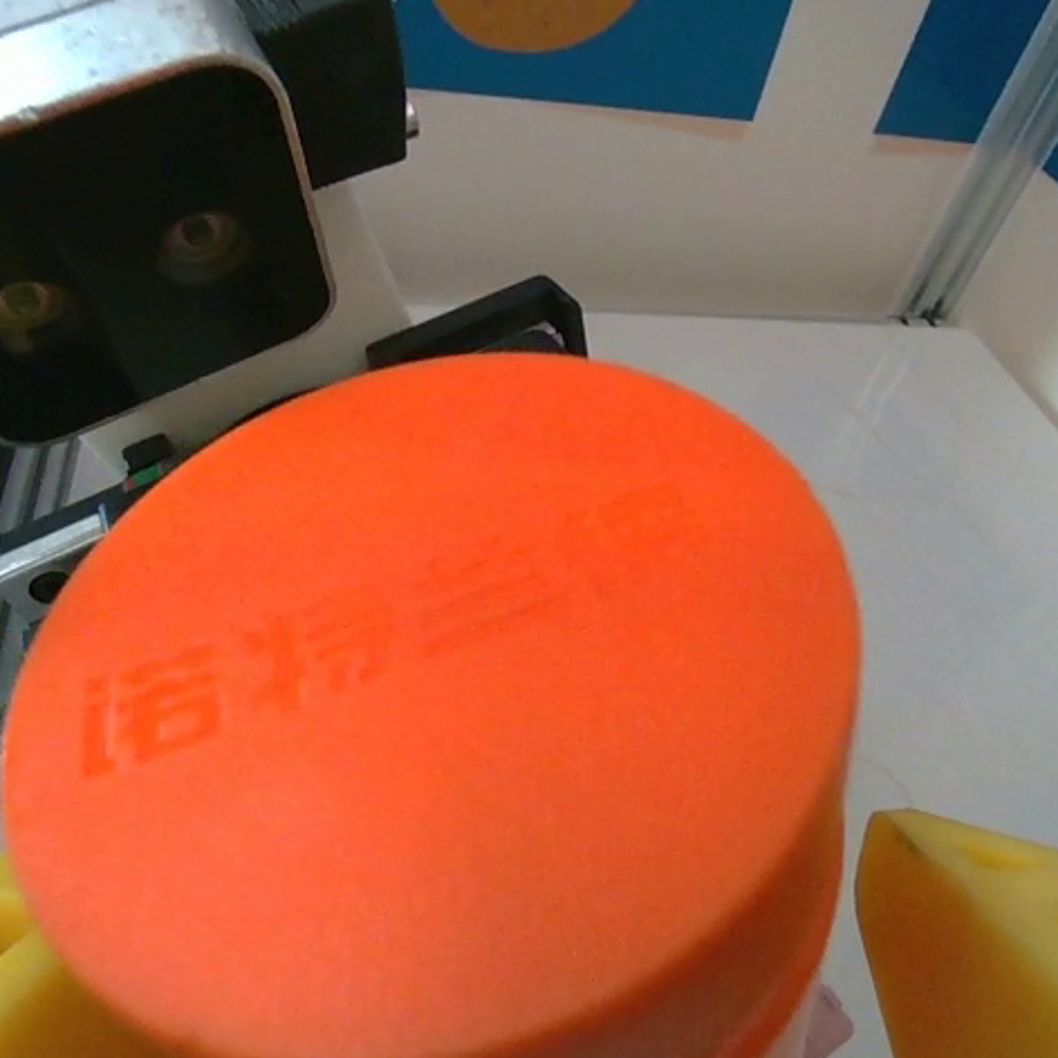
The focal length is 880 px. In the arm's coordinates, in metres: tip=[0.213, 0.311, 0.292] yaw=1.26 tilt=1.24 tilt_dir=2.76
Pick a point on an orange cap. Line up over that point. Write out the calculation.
Orange cap: pixel (431, 713)
Where the gripper would land: (548, 848)
Offset right in the picture ≈ -0.015 m
Offset up in the picture ≈ -0.008 m (measured in the arm's xy plane; from this camera angle, the point appears above the landing spot)
Picture right, in the arm's axes = (cos(yaw), sin(yaw)) = (cos(1.26), sin(1.26)) = (0.306, 0.952)
Picture up, in the arm's axes = (-sin(yaw), cos(yaw)) = (-0.952, 0.306)
Move = offset right * picture right + offset up * picture up = -0.015 * (0.306, 0.952) + (-0.008) * (-0.952, 0.306) = (0.003, -0.017) m
Target = tip + move = (0.213, 0.311) + (0.003, -0.017) = (0.216, 0.294) m
Distance to move = sqrt(0.003^2 + (-0.017)^2) = 0.017 m
Already lined up (within 0.02 m)? 0.017 < 0.02, so yes
